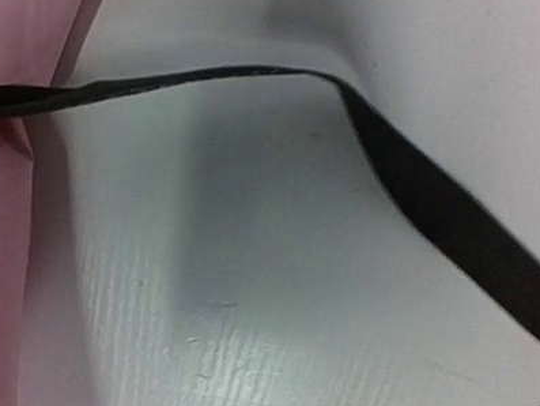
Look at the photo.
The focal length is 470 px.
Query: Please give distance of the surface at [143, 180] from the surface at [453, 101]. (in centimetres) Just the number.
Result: 12.7
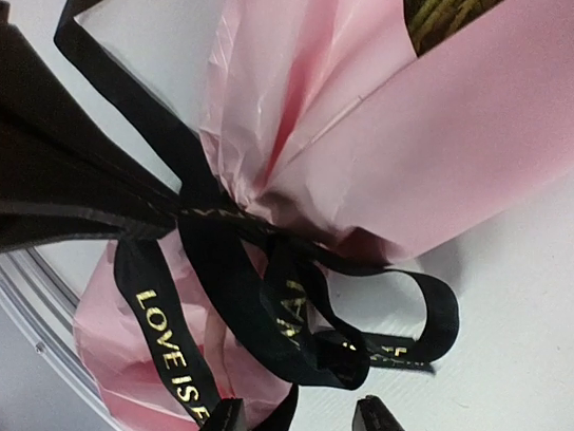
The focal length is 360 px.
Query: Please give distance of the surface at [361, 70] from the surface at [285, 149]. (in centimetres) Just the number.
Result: 4.2
